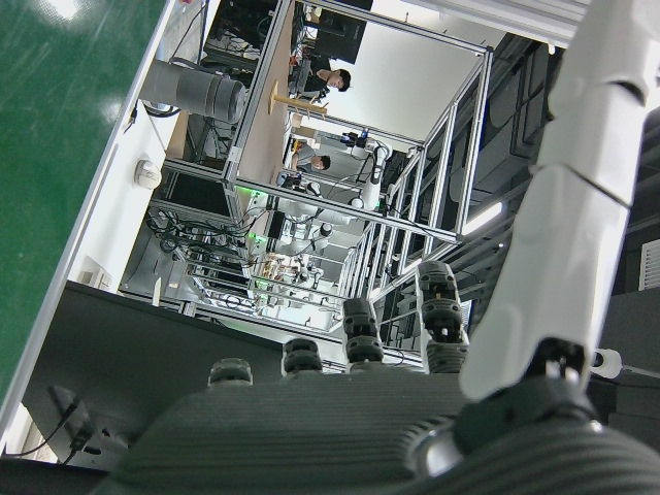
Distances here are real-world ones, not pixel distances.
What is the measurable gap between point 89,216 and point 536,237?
0.237 metres

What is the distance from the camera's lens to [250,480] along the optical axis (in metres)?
0.093

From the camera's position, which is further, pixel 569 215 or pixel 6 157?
pixel 6 157

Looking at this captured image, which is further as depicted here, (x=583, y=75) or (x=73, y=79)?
(x=73, y=79)

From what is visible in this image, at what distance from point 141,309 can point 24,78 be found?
294 millimetres

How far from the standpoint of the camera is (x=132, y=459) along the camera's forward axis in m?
0.097

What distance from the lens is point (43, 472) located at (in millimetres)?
550

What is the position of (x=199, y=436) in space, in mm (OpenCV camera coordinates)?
(-27, 38, 99)

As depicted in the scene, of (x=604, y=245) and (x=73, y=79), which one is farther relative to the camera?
(x=73, y=79)

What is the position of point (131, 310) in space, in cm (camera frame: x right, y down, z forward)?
(-18.4, 5.5, 44.1)

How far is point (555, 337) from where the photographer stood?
92mm

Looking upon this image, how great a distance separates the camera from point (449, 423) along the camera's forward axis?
0.347 ft

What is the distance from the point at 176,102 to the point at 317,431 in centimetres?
83.3

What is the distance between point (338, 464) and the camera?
0.308 ft

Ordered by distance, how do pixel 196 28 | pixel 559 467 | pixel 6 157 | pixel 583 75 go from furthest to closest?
pixel 196 28 > pixel 6 157 > pixel 583 75 > pixel 559 467

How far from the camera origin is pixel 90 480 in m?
0.554

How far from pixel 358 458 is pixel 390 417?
0.047 feet

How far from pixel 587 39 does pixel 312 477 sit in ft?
0.368

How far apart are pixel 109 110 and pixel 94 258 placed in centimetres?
79.8

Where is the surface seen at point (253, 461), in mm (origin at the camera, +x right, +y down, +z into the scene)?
(-16, 42, 94)

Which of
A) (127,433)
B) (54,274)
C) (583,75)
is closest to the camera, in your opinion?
(583,75)

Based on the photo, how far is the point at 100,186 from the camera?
0.264 meters

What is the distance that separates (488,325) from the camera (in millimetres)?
102
